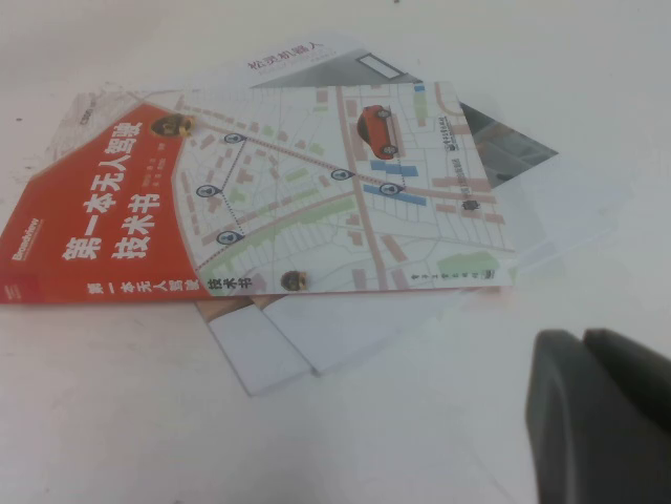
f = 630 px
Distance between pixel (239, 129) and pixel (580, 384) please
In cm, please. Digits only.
32.6
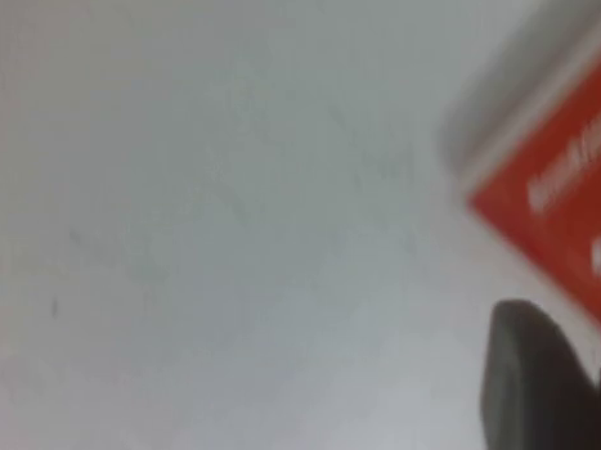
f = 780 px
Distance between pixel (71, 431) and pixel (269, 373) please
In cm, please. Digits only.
7.3
